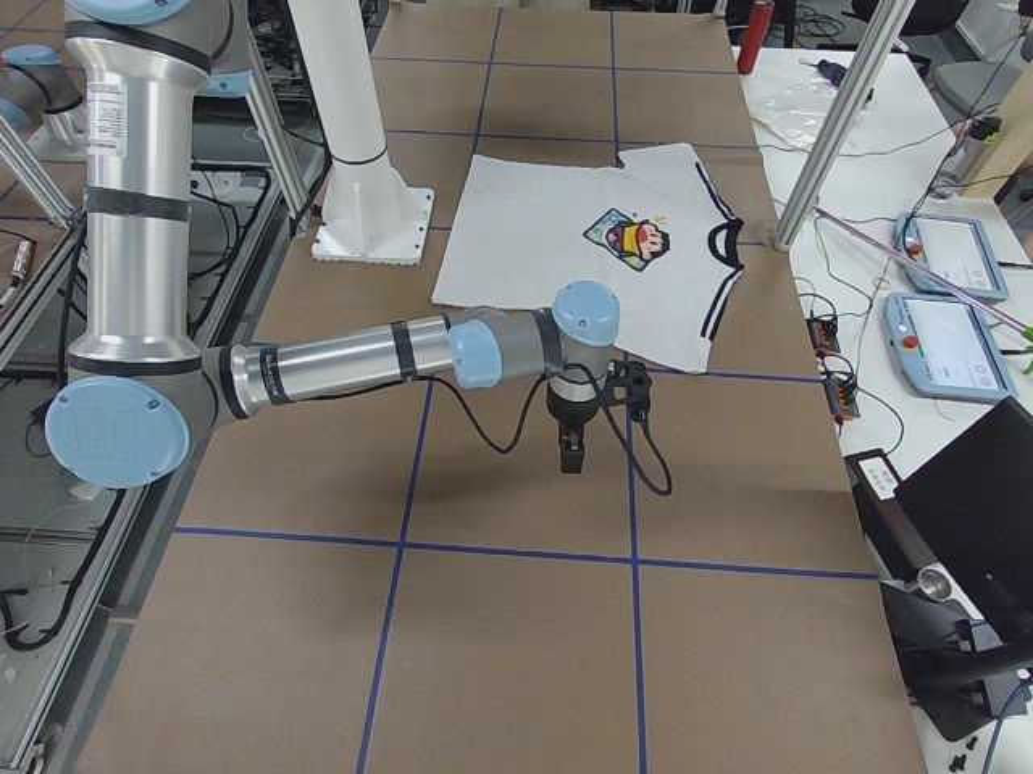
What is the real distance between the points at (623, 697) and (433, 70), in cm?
184.6
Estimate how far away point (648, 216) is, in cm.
150.4
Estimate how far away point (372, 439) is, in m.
1.140
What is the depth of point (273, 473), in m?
1.100
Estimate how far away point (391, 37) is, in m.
2.047
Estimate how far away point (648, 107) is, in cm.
179.4
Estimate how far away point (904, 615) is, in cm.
101.6
